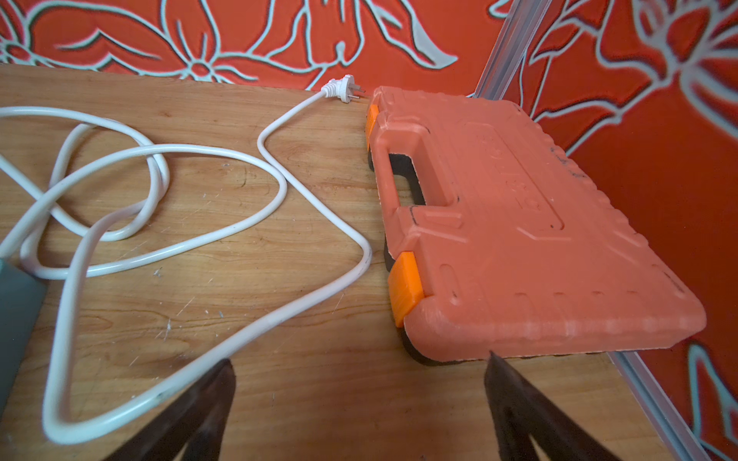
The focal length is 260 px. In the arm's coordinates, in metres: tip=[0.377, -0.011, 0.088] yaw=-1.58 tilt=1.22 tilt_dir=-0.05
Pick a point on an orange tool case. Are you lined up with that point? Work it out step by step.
Orange tool case: at (519, 223)
Going straight down, the gripper lands at: (345, 412)
Gap right in the image ≈ 0.114 m
Gap up in the image ≈ 0.099 m
Image right, in the arm's axes = (cos(yaw), sin(yaw)) = (cos(-1.58), sin(-1.58)) = (-0.009, -1.000)
Image up, in the arm's axes = (-sin(yaw), cos(yaw)) = (1.000, -0.009)
Move = gap right × image right + gap up × image up = 0.114 × (-0.009, -1.000) + 0.099 × (1.000, -0.009) = (0.098, -0.115) m
New position = tip + move = (0.377, -0.011) + (0.098, -0.115) = (0.475, -0.126) m
Length of the move = √(0.098² + (-0.115)²) = 0.151 m
Lined up (within 0.02 m)? 0.151 ≥ 0.02, so no
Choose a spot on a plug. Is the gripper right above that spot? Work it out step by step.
Plug: at (339, 89)
Going straight down, the gripper lands at: (345, 412)
Gap right in the image ≈ -0.031 m
Gap up in the image ≈ 0.354 m
Image right, in the arm's axes = (cos(yaw), sin(yaw)) = (cos(-1.58), sin(-1.58)) = (-0.009, -1.000)
Image up, in the arm's axes = (-sin(yaw), cos(yaw)) = (1.000, -0.009)
Move = gap right × image right + gap up × image up = -0.031 × (-0.009, -1.000) + 0.354 × (1.000, -0.009) = (0.354, 0.028) m
New position = tip + move = (0.377, -0.011) + (0.354, 0.028) = (0.731, 0.017) m
Length of the move = √(0.354² + 0.028²) = 0.355 m
Lined up (within 0.02 m)? 0.355 ≥ 0.02, so no
